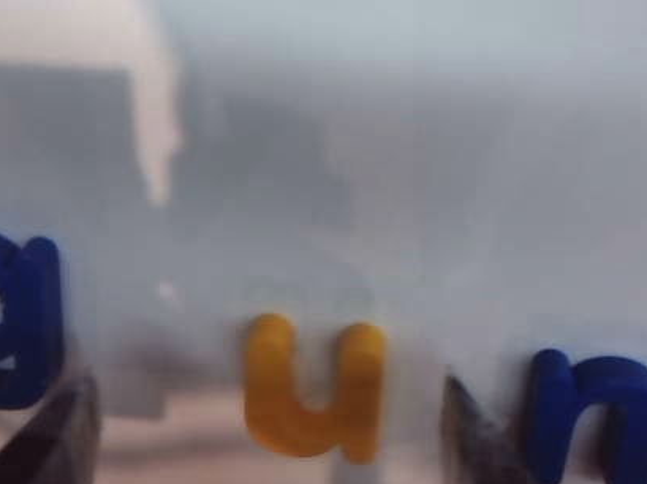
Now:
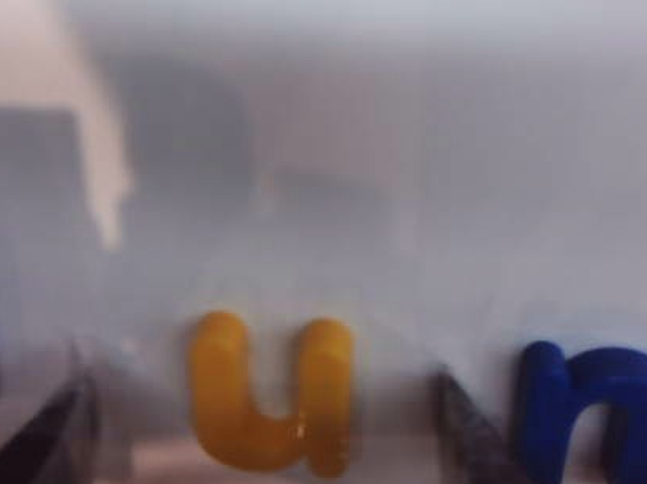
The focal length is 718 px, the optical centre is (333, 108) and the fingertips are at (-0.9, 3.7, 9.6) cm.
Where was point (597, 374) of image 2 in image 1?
[597, 378]
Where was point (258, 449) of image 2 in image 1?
[300, 438]
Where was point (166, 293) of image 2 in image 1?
[221, 291]
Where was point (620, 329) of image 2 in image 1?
[618, 341]
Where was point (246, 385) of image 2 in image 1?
[292, 381]
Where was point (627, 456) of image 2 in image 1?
[621, 454]
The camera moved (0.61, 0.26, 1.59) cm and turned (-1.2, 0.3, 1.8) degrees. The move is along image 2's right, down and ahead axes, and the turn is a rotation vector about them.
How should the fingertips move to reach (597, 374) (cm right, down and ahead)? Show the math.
Match in image 1: (597, 378)
Lens distortion: small
With the camera's turn undone = (597, 378) rotated by (1.2, -0.3, -1.8) degrees = (599, 352)
Shift in y = 352 - 374 = -22 px
Pixels from centre = 352 - 108 = 244 px
Depth = (focal length × move down - pixels from centre × move ahead) / shift = (718 × 0.26 - 244 × 1.59) / (-22) = (186.68 - 387.96) / (-22) = -201.28 / (-22) = 9.1 cm
Right of the camera = (x - centre x) × depth / focal length = (597 - 333) × 9.1 / 718 = 3.3 cm
Down from the camera = (y - centre y) × depth / focal length = (374 - 108) × 9.1 / 718 = 3.4 cm
Offset = (right, down, depth) - fingertips = (3.3, 3.4, 9.1) - (-0.9, 3.7, 9.6) = (4.2, -0.3, -0.5) cm
Would the fingertips close on that exact spot? maybe
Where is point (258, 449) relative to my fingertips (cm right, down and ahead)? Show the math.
Match in image 1: (300, 438)
Lens distortion: small
With the camera's turn undone = (300, 438) rotated by (1.2, -0.3, -1.8) degrees = (307, 421)
Shift in x = 307 - 258 = 49 px
Pixels from centre = 307 - 333 = -26 px
Depth = (focal length × move right - pixels from centre × move ahead) / shift = (718 × 0.61 - (-26) × 1.59) / 49 = (437.98 - (-41.34)) / 49 = 479.32 / 49 = 9.8 cm
Right of the camera = (x - centre x) × depth / focal length = (258 - 333) × 9.8 / 718 = -1.0 cm
Down from the camera = (y - centre y) × depth / focal length = (449 - 108) × 9.8 / 718 = 4.7 cm
Offset = (right, down, depth) - fingertips = (-1.0, 4.7, 9.8) - (-0.9, 3.7, 9.6) = (-0.1, 1.0, 0.2) cm
Would the fingertips close on that exact spot? yes
